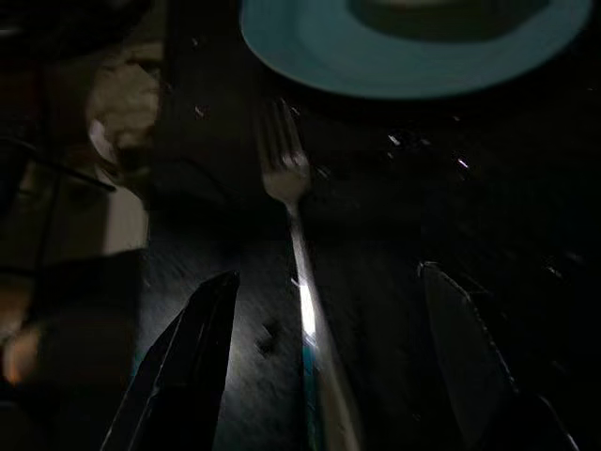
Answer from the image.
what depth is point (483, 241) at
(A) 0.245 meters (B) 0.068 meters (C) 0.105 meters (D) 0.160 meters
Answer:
(D)
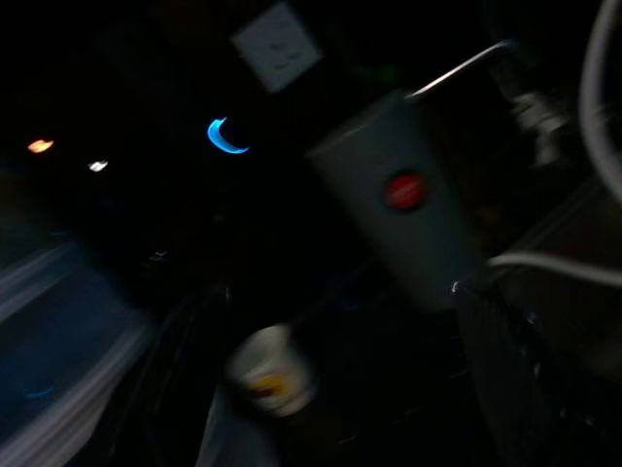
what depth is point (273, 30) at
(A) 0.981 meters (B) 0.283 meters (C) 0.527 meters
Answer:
(C)
